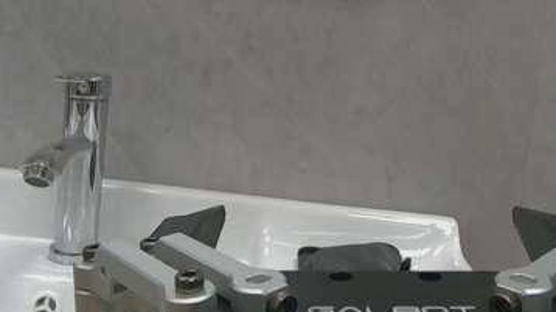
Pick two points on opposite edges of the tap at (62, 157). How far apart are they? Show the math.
Actual size ≈ 18.4 cm
Edge pixels: (54, 260), (70, 74)
Size in the image = √((70 − 54)² + (260 − 74)²) = 187 px
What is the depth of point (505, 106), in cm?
68.6
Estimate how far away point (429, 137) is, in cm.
68.3
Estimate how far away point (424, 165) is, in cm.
68.4
